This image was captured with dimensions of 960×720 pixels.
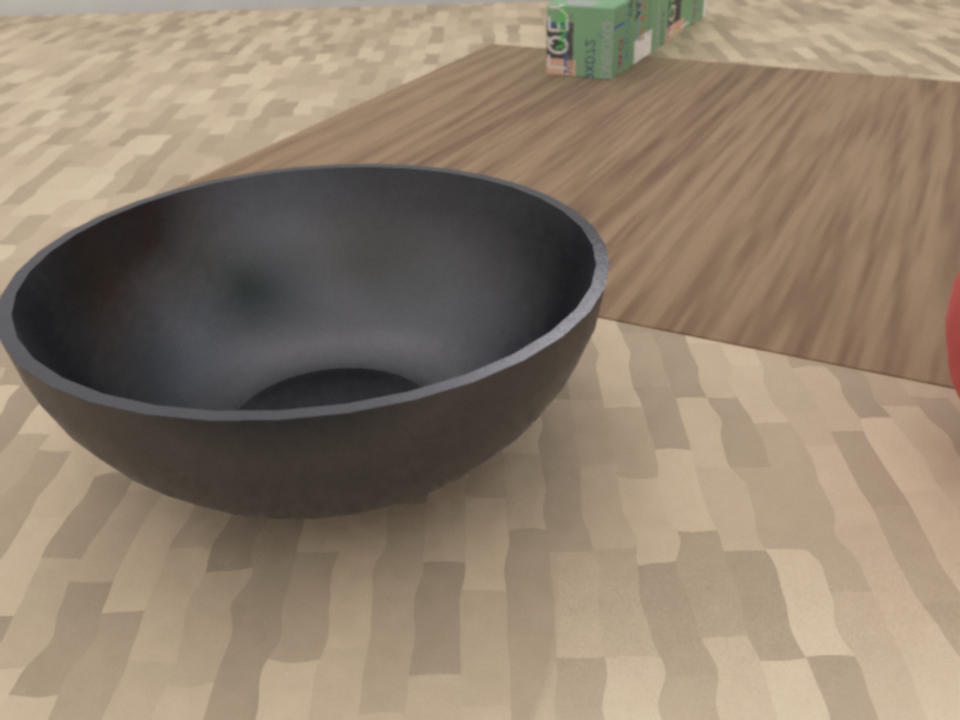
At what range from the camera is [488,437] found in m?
0.19

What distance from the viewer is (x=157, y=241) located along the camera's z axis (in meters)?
0.26

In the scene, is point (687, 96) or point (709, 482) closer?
point (709, 482)

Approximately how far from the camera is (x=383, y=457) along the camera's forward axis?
0.17 m

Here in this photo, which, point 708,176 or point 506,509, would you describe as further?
point 708,176

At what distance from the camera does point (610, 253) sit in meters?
0.34

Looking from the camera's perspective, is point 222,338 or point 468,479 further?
point 222,338

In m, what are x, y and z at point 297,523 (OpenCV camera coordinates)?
(-0.041, 0.037, 0.214)

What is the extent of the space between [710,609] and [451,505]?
62mm

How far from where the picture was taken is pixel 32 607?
19.3cm

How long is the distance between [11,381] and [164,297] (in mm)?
55

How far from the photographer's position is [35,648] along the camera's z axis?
0.601 ft

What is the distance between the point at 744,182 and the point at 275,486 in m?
0.28

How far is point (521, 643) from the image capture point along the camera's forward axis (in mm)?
181

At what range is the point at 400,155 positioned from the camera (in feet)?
1.44

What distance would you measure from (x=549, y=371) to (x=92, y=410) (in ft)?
0.28

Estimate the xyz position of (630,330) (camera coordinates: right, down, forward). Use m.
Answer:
(0.046, -0.009, 0.288)
